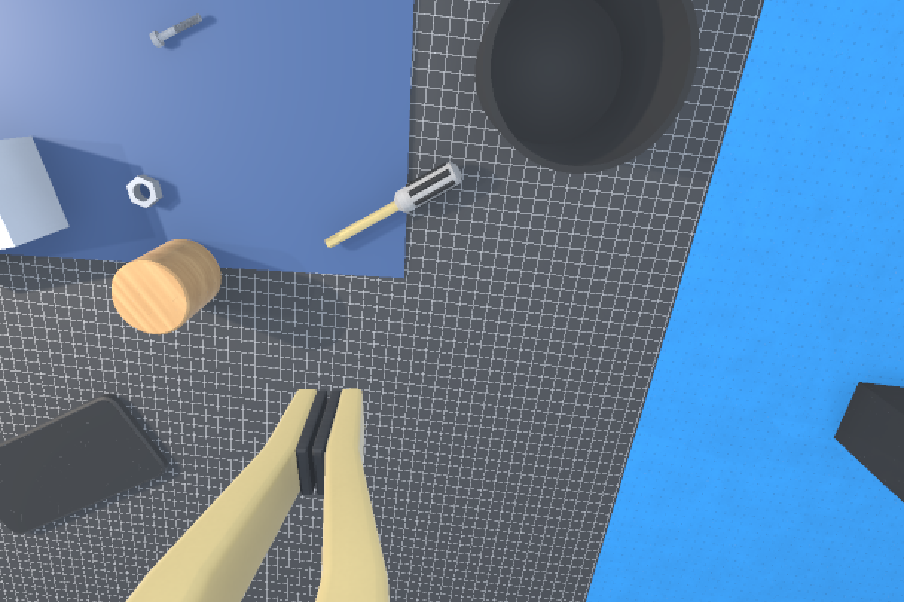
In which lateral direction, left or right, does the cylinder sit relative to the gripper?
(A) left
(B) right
A

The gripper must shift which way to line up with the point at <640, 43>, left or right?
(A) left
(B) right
B

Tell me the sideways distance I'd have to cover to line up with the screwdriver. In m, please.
right 0.008 m

